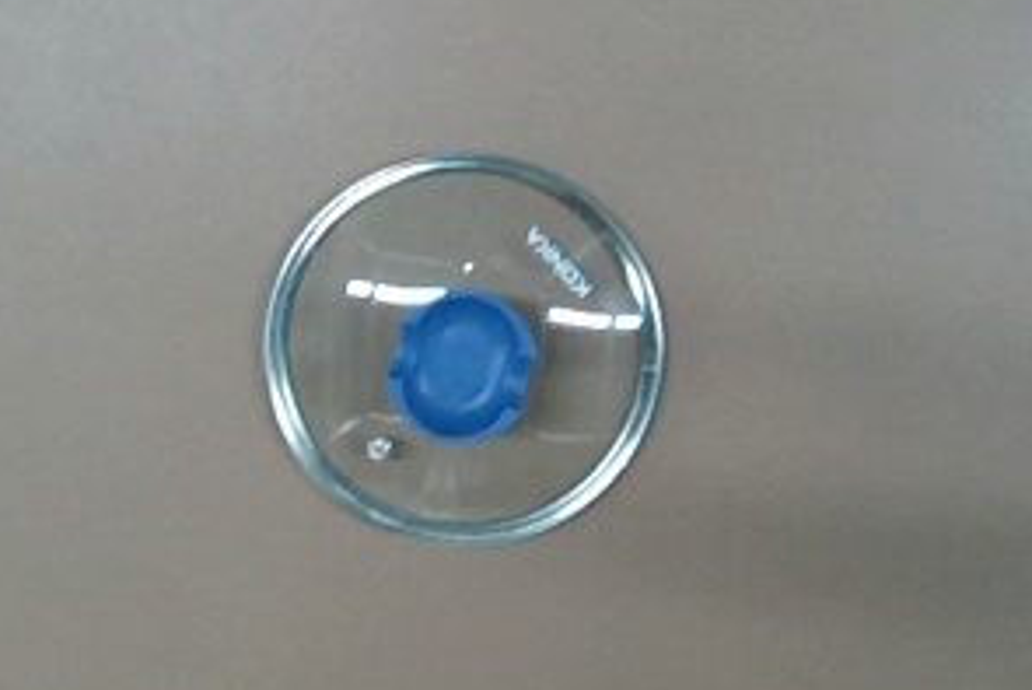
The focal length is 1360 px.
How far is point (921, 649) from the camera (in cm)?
59.9
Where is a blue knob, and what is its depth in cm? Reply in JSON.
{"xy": [467, 352], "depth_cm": 53.1}
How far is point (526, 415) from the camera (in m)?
0.595
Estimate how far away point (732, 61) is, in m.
0.579
